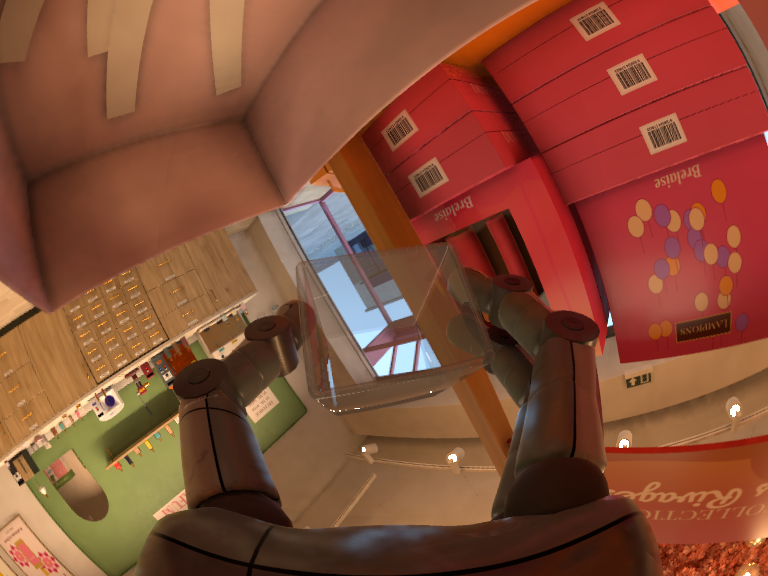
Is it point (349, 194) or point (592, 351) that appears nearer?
point (592, 351)

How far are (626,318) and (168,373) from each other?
2962 millimetres

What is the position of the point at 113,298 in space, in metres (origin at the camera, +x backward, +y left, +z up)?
(-1.685, 2.272, -0.088)

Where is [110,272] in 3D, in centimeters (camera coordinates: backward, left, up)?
(-8.2, 11.3, 0.6)

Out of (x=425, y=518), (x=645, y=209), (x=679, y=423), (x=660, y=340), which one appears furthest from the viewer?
(x=425, y=518)

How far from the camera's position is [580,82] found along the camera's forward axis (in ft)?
0.53

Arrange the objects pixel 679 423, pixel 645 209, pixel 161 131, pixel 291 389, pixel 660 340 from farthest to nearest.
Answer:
pixel 291 389 → pixel 679 423 → pixel 660 340 → pixel 645 209 → pixel 161 131

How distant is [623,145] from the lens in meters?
0.17

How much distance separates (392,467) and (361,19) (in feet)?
12.19

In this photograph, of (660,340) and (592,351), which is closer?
(592,351)

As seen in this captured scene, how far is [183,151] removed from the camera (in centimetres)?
11.5

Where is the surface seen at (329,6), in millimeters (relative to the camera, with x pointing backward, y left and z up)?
(-83, 24, 123)

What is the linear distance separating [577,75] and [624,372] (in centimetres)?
224.1

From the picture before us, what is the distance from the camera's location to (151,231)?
0.324 feet

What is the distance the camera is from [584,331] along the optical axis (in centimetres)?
6.6

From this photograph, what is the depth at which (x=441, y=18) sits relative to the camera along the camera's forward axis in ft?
0.22

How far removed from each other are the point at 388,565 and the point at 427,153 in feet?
0.89

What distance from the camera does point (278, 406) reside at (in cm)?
315.0

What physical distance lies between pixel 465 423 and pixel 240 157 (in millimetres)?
2953

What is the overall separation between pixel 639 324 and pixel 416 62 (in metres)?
0.33

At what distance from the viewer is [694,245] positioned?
6.05 inches

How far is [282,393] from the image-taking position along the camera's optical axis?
10.662 feet

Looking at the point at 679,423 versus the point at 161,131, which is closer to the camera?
the point at 161,131
